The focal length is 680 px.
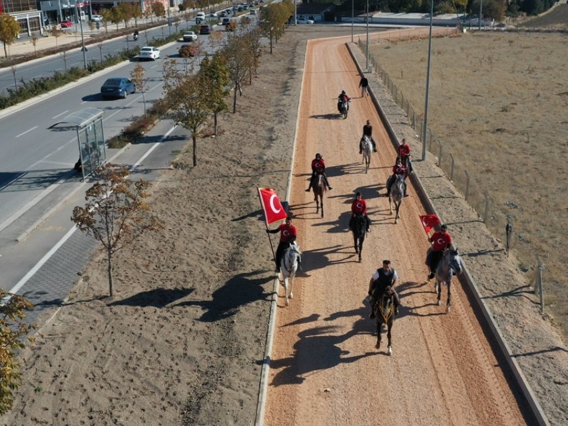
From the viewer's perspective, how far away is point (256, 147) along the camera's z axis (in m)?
33.3

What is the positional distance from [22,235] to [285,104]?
24.3 meters

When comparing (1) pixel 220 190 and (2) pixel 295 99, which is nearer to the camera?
(1) pixel 220 190

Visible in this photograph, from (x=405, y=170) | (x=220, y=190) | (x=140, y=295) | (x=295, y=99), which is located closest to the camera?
(x=140, y=295)

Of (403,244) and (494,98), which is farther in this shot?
(494,98)

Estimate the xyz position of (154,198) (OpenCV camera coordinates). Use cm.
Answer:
(-489, -57, 2587)

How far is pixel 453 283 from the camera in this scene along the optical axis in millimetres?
18296

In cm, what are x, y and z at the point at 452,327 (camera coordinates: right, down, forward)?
(400, 271, 1600)

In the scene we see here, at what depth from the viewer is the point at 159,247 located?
21.0m

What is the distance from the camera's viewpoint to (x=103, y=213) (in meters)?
17.8

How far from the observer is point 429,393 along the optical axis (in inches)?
534

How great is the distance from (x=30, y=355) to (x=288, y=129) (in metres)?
23.5

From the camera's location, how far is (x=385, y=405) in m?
13.2

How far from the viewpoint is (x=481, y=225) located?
22737 mm

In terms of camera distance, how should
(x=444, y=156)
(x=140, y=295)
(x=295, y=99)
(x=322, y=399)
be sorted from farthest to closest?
(x=295, y=99) > (x=444, y=156) > (x=140, y=295) > (x=322, y=399)

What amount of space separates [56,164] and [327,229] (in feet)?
49.9

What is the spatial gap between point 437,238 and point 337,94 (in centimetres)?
3198

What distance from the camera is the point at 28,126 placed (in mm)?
39096

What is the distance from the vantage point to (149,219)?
74.3 feet

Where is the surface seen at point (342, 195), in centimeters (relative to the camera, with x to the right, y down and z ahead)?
(222, -67, 2563)

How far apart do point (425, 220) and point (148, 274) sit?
7.85 meters

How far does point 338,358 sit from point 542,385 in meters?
4.23
